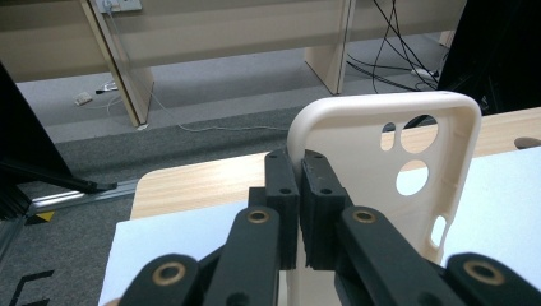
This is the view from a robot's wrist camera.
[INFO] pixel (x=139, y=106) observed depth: 61 inches
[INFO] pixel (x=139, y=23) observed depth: 49 inches
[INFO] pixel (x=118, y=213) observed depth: 42 inches
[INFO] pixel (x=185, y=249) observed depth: 11 inches
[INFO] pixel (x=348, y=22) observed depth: 57 inches
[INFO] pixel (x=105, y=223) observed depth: 41 inches
